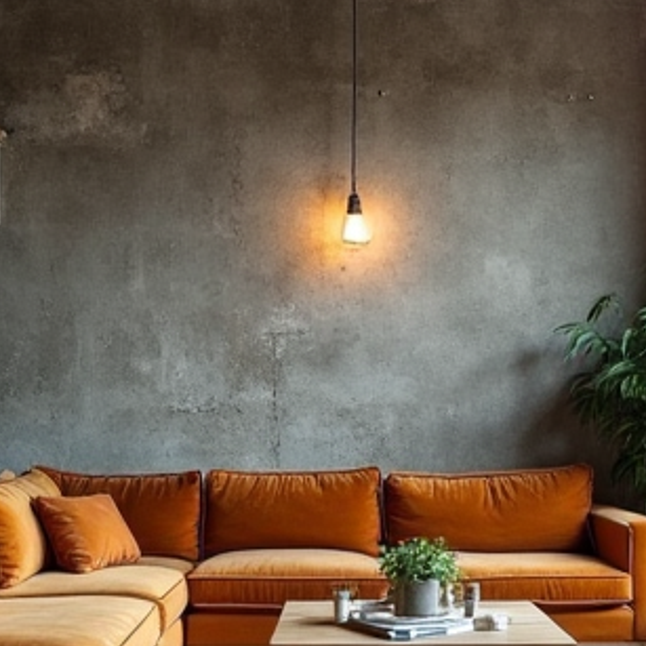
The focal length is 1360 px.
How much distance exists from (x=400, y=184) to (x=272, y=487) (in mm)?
1747

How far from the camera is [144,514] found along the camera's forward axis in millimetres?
6662

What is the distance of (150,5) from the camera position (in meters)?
7.21

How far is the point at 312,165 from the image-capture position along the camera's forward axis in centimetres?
720

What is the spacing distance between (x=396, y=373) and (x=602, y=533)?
4.48ft

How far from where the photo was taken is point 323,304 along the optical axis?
7.18m

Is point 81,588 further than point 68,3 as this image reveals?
No

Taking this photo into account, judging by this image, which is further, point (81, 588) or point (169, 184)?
point (169, 184)

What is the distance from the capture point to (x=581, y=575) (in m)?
6.16

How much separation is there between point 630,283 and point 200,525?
258 centimetres

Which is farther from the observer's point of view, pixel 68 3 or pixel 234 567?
pixel 68 3

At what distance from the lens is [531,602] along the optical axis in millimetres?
5813

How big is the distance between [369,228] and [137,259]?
48.8 inches

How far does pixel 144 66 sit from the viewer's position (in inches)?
284

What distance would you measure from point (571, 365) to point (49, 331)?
9.05 ft

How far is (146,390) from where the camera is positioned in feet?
23.5

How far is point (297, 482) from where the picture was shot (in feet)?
22.2

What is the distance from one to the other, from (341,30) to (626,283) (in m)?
2.03

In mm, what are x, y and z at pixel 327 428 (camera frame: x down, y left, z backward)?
(551, -23, -7165)

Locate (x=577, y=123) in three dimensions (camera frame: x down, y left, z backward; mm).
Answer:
(-1071, -1363, -7194)

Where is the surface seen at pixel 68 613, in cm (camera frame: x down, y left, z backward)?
(96, 84, -455)
